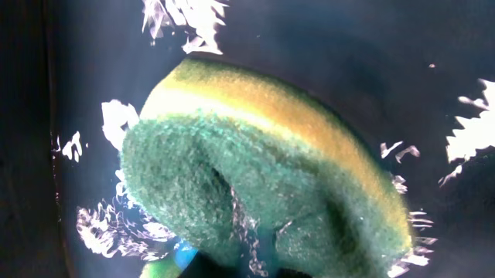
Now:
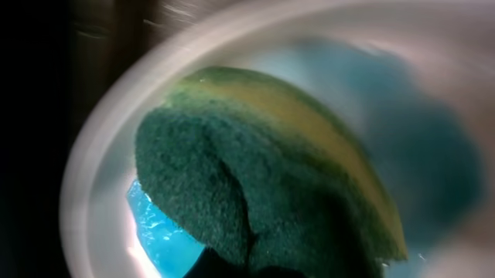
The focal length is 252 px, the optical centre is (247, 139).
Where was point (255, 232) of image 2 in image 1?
on the gripper
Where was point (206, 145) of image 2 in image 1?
moved
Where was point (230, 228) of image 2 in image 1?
moved
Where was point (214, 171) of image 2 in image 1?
moved
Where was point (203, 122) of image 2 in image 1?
moved
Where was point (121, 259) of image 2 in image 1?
out of view
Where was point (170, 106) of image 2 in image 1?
moved
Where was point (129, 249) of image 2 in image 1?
out of view
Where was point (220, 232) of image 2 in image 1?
moved
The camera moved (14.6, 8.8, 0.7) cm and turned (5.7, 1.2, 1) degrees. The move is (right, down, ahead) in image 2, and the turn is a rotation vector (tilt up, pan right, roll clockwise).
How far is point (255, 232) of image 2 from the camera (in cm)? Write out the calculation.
Same point in image 1: it moves with the camera, so can't triangulate
Depth by eye ≈ 7.6 cm
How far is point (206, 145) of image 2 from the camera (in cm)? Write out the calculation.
Same point in image 1: it moved, so can't triangulate
Depth by eye ≈ 7.7 cm
